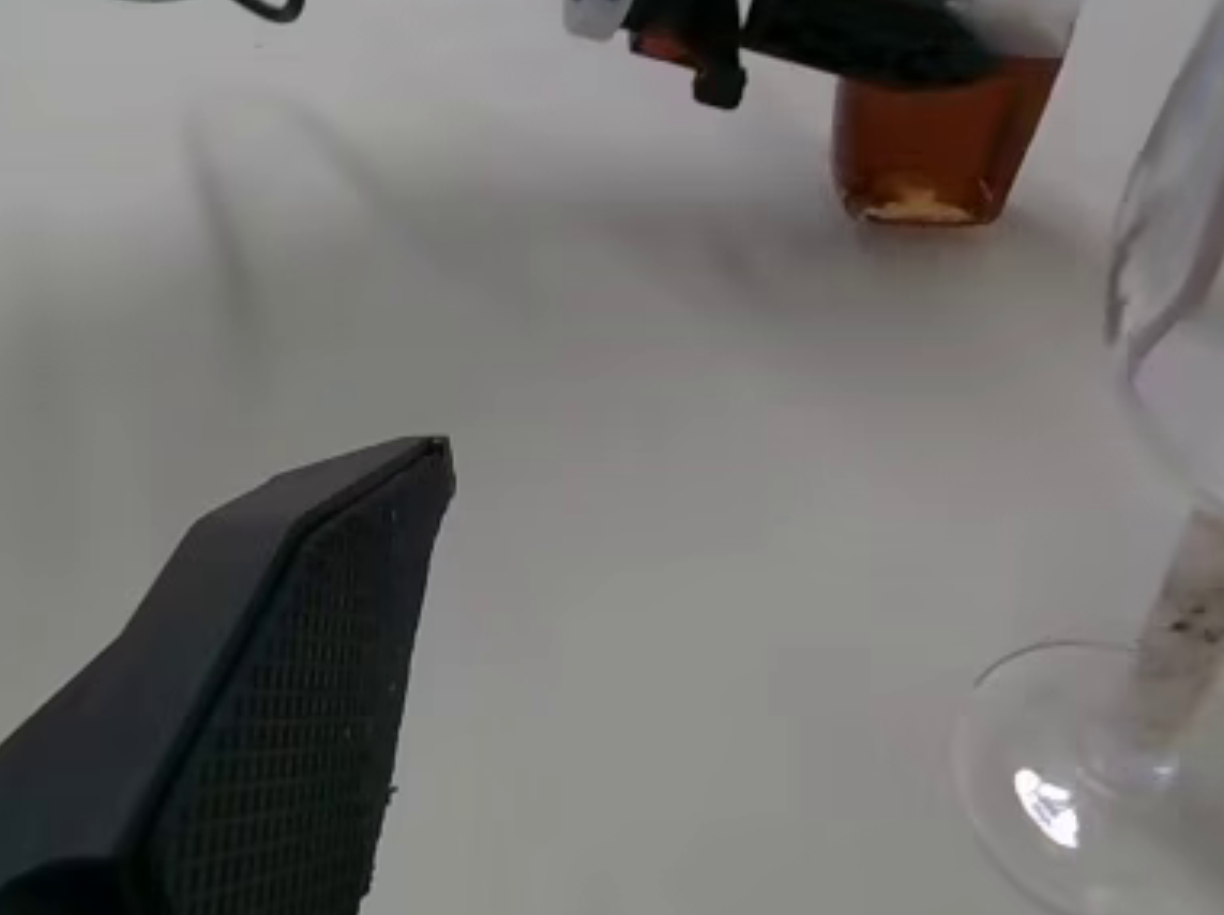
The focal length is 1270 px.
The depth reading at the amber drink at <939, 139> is 38.7 cm.
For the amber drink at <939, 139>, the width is 6.1 cm.
